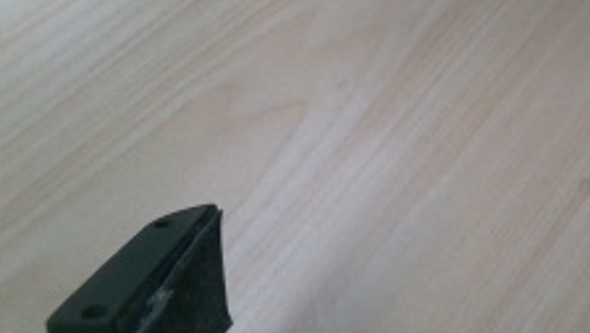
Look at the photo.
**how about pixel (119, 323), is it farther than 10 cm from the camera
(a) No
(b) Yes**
a

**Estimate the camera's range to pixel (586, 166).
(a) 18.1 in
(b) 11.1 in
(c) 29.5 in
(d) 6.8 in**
d

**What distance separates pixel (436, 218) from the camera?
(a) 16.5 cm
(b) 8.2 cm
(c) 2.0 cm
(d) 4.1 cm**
a

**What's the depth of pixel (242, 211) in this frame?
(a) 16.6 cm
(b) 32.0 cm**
a

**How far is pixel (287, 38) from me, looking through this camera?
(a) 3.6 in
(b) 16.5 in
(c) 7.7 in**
c

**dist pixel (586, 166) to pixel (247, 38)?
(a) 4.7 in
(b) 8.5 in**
a

